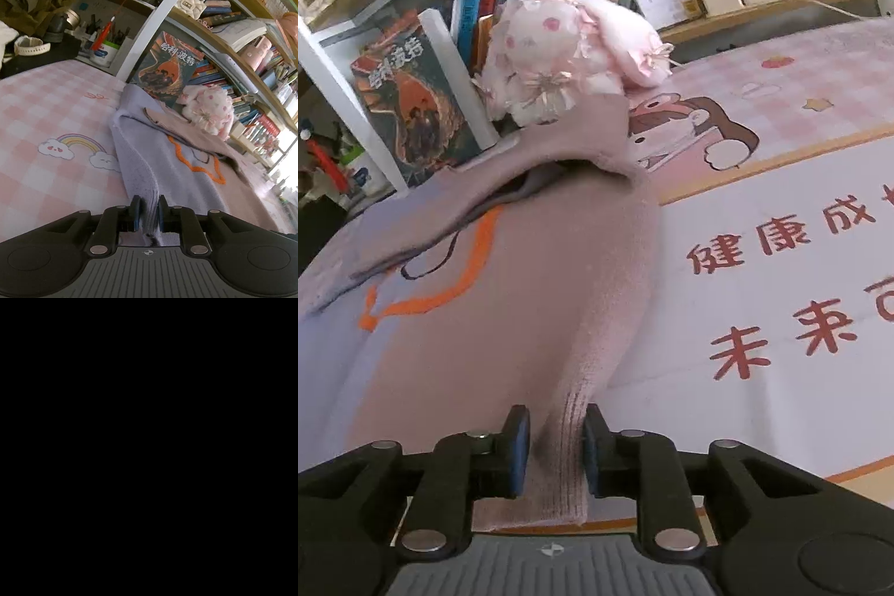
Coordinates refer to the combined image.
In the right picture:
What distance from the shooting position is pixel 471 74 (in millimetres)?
561

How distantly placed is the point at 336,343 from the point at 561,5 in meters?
0.417

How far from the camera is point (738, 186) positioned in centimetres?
24.3

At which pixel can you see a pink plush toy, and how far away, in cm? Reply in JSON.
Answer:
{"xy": [564, 56], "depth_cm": 42.8}

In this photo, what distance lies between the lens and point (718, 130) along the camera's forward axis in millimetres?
309

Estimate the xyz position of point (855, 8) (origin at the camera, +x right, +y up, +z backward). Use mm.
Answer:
(372, 398, -411)

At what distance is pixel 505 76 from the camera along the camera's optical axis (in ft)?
1.586

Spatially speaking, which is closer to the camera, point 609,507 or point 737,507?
point 737,507

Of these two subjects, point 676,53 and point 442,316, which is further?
point 676,53

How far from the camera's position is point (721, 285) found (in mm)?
193

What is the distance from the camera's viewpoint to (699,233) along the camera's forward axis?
227mm

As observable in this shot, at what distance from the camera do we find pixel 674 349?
179mm

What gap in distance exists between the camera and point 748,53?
0.427 metres

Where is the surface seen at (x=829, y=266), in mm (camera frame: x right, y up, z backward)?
(105, 15, -172)

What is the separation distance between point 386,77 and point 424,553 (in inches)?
25.12

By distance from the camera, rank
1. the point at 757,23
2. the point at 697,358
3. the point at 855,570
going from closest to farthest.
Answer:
the point at 855,570
the point at 697,358
the point at 757,23

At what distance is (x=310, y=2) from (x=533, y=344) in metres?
0.658

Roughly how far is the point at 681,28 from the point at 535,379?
517mm
